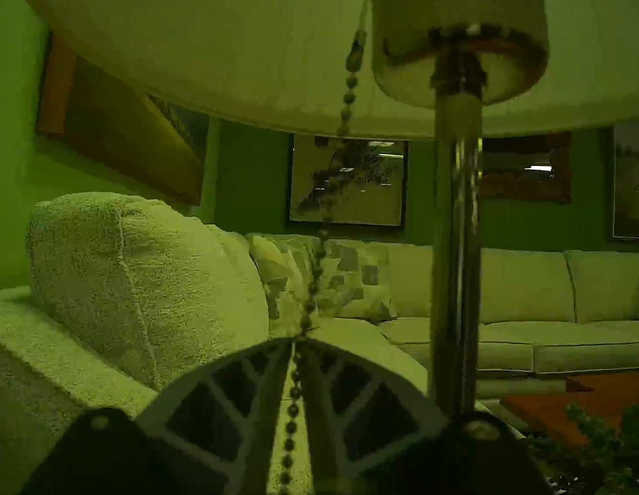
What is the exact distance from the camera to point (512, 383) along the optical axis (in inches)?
77.38

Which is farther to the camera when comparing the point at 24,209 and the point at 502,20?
the point at 24,209

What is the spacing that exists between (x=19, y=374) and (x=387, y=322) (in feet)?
6.66

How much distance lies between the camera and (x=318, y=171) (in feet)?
8.89

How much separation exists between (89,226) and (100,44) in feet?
1.19

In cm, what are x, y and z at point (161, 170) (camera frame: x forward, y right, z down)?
(128.8, -49.1, -23.9)

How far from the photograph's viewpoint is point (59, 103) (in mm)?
655

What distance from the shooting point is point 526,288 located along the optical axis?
2.60 m

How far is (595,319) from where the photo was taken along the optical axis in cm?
263.0

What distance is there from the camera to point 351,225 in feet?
9.12

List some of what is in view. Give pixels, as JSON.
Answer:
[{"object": "string", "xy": [349, 100]}]

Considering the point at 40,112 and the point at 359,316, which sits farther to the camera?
the point at 359,316

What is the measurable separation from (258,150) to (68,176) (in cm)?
197.0

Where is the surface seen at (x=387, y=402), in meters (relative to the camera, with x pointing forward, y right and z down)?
(0.086, 0.014, 0.031)

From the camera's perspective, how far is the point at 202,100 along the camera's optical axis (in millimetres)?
178

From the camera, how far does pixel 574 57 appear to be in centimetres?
16.7

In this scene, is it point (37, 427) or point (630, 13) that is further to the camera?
point (37, 427)

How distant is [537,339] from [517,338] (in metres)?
0.11
